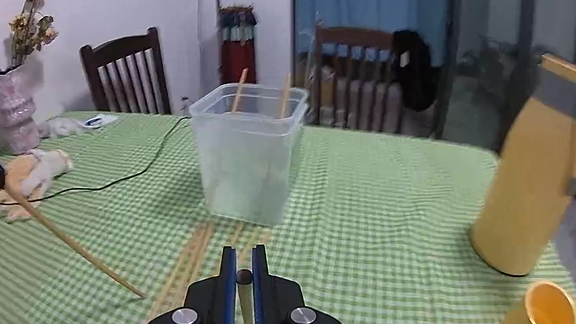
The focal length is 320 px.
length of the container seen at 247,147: 22.2 centimetres
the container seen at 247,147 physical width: 13.6 centimetres
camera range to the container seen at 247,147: 41.5 centimetres
